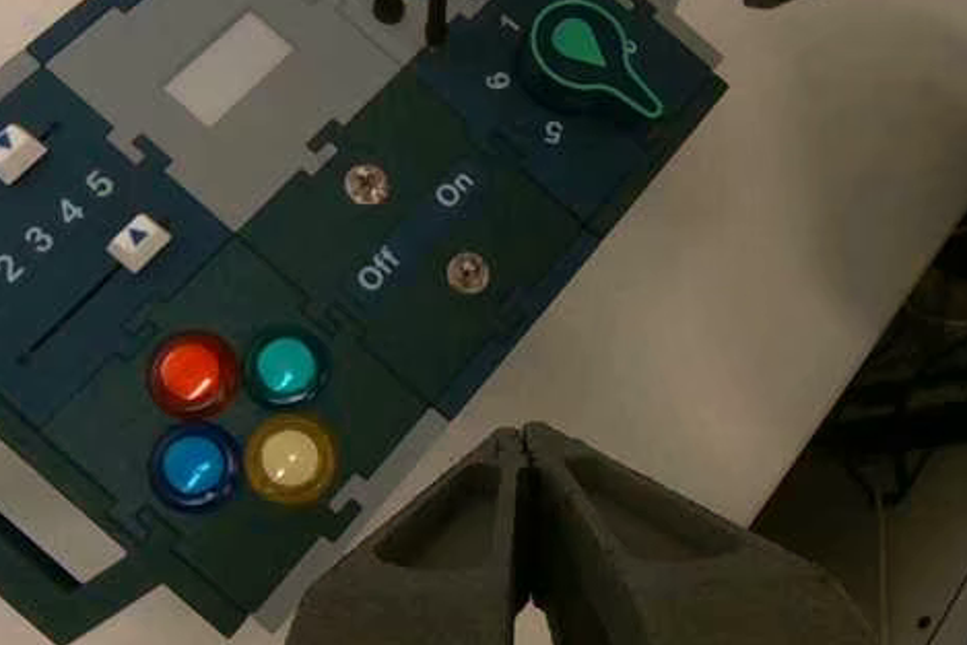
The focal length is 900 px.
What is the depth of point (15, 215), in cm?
32.7
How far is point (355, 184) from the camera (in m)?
0.355
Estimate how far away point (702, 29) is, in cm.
50.6
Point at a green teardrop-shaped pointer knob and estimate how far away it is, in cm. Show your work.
Location: (578, 54)
Edge pixels: (589, 110), (600, 6)
Apparent span = sqrt((600 - 589)**2 + (110 - 6)**2) = 105 px
True span ~ 4.5 cm
Depth = focal length * true span / apparent span = 900 * 4.5 / 105 = 38.6 cm
